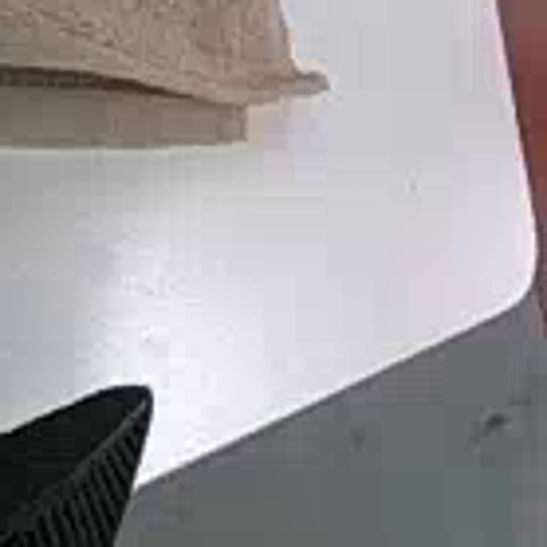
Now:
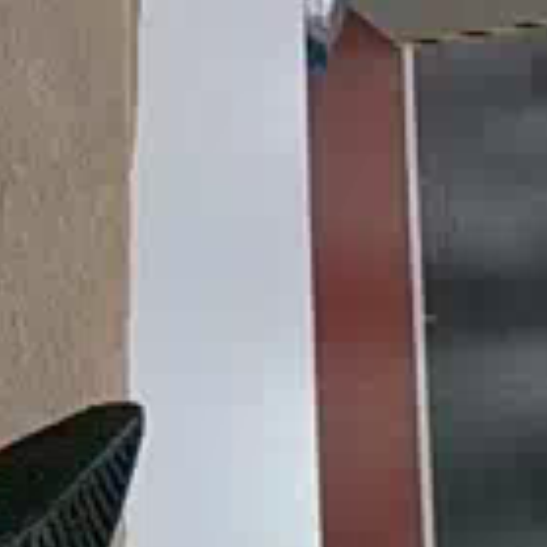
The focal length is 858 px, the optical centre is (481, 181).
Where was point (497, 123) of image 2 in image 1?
out of view
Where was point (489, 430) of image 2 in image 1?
out of view
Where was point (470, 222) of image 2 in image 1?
out of view
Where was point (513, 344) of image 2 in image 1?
out of view
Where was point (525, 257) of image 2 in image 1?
out of view
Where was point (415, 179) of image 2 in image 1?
out of view
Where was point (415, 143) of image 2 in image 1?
out of view
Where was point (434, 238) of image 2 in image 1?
out of view
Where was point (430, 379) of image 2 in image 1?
out of view
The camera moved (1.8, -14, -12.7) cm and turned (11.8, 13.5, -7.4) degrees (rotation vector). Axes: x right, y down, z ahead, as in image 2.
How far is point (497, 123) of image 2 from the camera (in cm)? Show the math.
Match in image 1: out of view, so can't triangulate
Estimated depth ≈ 461.2 cm
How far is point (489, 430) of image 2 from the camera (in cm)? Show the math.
Match in image 1: out of view, so can't triangulate
Estimated depth ≈ 384.6 cm
